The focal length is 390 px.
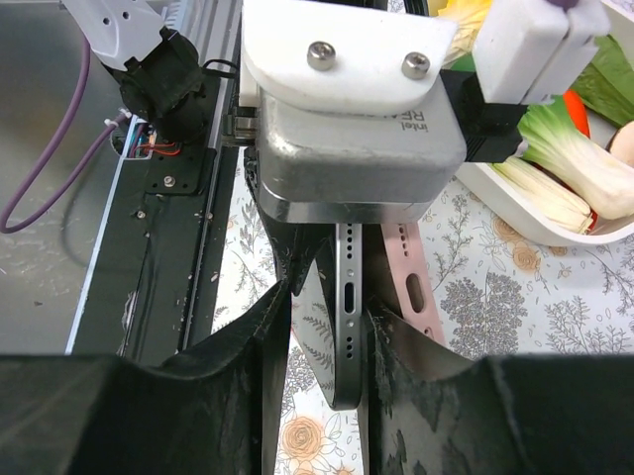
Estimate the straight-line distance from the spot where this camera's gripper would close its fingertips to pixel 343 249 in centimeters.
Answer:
4.3

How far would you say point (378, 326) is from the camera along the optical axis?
0.098 meters

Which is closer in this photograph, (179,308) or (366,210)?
(366,210)

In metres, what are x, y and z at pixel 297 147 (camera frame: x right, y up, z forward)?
(-0.004, 0.017, 0.070)

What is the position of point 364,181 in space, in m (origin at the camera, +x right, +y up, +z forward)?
(0.009, 0.012, 0.079)

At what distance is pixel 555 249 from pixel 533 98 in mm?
420

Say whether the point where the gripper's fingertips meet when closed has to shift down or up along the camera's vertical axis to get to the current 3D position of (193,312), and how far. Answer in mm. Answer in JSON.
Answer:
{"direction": "down", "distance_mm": 61}

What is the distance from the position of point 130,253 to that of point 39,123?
10.49 inches

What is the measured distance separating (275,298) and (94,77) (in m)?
0.614

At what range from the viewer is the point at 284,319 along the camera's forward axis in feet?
0.405

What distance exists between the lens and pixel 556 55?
70mm

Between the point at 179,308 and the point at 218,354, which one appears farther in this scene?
the point at 179,308

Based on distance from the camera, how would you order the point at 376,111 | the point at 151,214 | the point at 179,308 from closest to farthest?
the point at 376,111 < the point at 179,308 < the point at 151,214

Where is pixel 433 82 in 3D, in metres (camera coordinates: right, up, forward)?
(0.023, 0.032, 0.078)

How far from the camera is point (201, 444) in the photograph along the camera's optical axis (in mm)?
54

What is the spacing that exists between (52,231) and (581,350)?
24.58 inches

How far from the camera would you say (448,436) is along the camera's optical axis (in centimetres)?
4.0

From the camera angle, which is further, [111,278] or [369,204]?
[111,278]

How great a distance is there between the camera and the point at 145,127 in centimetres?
53.6

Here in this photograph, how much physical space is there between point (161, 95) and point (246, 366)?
0.406 meters

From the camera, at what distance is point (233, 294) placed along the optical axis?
44.2 cm

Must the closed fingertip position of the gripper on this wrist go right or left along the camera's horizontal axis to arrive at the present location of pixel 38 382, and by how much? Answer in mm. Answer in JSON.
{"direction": "left", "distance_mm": 23}

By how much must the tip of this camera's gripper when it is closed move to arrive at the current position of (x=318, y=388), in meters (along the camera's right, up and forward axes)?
(-0.001, -0.133, 0.252)

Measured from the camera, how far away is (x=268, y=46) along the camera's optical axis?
0.240 feet

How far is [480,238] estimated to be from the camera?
1.461 ft

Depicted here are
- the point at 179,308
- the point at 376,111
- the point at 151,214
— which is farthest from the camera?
the point at 151,214
